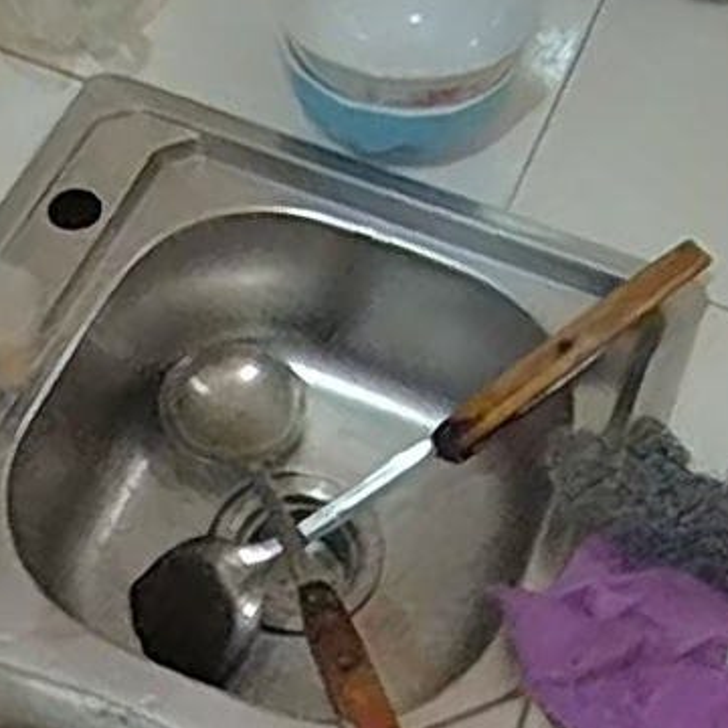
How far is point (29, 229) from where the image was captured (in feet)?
2.505

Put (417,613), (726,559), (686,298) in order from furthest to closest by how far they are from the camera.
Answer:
(417,613)
(686,298)
(726,559)

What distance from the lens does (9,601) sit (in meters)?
0.656

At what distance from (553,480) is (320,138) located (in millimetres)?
270

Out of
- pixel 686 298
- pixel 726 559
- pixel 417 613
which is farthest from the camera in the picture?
pixel 417 613

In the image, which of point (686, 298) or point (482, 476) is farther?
point (482, 476)

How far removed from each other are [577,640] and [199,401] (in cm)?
32.1

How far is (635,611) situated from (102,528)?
361mm

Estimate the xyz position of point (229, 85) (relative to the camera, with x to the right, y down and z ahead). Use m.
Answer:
(-0.089, -0.184, 0.869)

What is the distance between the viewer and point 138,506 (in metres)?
0.843

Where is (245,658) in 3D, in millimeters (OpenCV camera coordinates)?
(-73, 182, 806)

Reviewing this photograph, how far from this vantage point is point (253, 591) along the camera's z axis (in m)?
0.755

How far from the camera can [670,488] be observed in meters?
0.658

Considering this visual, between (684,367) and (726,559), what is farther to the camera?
(684,367)

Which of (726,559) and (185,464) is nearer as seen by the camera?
(726,559)

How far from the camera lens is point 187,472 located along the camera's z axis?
85.3 centimetres

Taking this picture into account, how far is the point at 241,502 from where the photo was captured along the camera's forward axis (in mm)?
815

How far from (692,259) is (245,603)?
0.317m

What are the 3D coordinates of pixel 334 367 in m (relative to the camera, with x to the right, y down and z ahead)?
(-0.020, 0.002, 0.888)

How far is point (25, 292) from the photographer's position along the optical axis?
706 millimetres

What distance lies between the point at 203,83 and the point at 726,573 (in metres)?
0.459

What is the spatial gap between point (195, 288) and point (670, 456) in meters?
0.344

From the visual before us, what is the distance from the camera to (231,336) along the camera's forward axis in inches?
34.81
